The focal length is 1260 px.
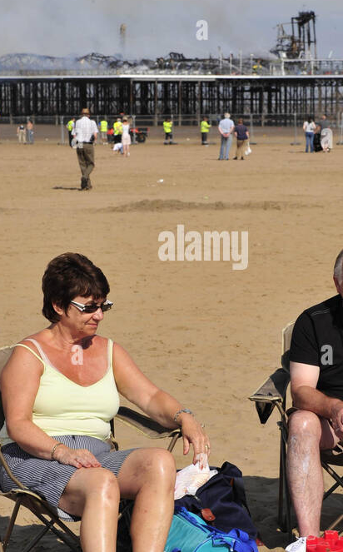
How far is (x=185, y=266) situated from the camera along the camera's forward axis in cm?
1377

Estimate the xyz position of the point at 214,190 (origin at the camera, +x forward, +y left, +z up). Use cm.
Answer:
(2503, -85, 171)

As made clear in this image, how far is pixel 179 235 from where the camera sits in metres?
16.7

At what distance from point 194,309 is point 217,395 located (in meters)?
3.11

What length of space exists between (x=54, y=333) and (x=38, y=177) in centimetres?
2486

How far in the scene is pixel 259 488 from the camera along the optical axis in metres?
6.29

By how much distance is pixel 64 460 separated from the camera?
471cm

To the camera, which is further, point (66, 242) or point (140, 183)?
point (140, 183)

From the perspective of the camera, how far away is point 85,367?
503 centimetres

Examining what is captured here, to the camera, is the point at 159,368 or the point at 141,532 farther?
the point at 159,368

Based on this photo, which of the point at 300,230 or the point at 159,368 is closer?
the point at 159,368

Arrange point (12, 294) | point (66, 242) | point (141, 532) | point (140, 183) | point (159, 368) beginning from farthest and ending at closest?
1. point (140, 183)
2. point (66, 242)
3. point (12, 294)
4. point (159, 368)
5. point (141, 532)

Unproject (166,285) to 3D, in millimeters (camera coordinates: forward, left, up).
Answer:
(12395, 45, -99)

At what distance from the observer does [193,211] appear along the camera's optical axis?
20.1 meters

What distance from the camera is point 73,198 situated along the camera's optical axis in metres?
23.0

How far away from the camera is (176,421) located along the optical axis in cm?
503

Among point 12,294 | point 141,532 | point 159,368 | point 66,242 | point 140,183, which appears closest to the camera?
point 141,532

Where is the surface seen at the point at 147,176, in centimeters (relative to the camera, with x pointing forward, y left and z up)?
(3012, 57, 237)

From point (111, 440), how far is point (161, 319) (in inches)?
211

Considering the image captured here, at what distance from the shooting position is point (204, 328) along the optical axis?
33.2ft

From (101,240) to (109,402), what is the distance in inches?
440

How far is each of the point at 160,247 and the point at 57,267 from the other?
10516 mm

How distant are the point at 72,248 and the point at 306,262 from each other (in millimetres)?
3194
